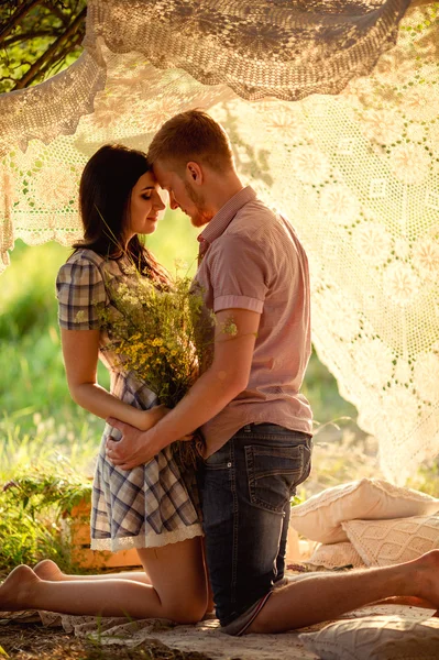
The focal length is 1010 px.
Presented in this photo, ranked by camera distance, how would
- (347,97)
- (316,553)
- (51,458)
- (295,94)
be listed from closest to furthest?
(295,94)
(347,97)
(316,553)
(51,458)

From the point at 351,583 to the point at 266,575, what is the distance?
0.29 m

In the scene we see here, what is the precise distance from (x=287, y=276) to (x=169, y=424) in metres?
0.62

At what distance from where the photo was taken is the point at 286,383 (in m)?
3.40

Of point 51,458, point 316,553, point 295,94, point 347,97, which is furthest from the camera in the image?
point 51,458

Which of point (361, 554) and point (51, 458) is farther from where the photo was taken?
point (51, 458)

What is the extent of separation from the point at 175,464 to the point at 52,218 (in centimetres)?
123

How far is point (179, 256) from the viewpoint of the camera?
11.2 ft

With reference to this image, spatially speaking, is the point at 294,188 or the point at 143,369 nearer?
the point at 143,369

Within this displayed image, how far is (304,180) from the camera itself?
434 cm

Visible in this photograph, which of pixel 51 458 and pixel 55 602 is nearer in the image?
pixel 55 602

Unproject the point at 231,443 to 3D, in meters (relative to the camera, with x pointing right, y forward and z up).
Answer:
(0.04, 3.34, -0.38)

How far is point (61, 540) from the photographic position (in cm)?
486

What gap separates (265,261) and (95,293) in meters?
0.63

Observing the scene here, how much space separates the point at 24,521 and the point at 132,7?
2782 millimetres

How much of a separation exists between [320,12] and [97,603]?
218cm

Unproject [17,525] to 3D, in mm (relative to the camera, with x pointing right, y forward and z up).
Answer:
(-1021, 5094, -985)

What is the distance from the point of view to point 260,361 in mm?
3381

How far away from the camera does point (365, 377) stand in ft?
14.4

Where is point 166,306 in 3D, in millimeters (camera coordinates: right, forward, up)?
(-174, 3326, 78)

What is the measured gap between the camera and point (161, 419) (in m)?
3.34

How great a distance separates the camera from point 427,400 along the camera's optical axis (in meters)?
4.14

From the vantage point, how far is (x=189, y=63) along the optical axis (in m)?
3.19
